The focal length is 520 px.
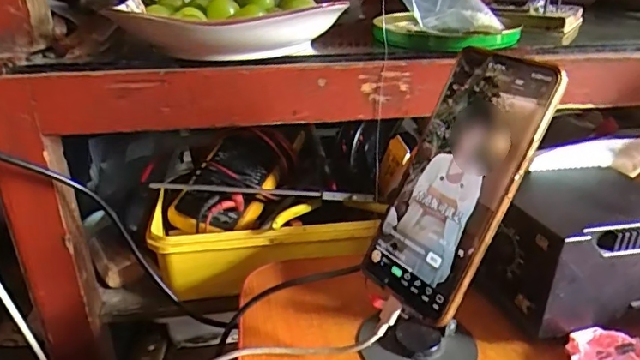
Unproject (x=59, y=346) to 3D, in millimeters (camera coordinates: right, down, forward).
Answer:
(-242, 155, 484)

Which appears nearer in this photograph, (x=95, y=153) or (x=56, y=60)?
(x=56, y=60)

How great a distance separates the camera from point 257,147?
582 millimetres

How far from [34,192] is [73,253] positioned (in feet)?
0.21

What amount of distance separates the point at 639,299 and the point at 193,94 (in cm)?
36.6

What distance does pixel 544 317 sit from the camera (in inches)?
13.88

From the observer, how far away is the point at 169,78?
39.9 cm

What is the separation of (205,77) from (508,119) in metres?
0.23

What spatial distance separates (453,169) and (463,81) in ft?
0.20

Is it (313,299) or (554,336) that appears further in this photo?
(313,299)

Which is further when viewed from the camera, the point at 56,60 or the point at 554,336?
the point at 56,60

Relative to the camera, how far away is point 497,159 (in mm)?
307

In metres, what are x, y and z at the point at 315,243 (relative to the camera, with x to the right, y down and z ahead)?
(-0.005, 0.062, 0.501)

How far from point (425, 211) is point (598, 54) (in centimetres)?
24.5

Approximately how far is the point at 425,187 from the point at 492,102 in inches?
2.61

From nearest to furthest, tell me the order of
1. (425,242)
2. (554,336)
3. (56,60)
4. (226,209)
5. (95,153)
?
(425,242), (554,336), (56,60), (226,209), (95,153)

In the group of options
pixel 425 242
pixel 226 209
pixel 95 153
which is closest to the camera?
pixel 425 242

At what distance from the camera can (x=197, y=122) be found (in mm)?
412

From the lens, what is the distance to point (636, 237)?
35.4 centimetres

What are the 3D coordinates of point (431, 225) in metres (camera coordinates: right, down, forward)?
(0.070, 0.029, 0.329)

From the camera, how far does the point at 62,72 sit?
395mm

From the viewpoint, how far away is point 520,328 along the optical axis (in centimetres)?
41.9

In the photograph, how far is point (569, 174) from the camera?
1.532ft
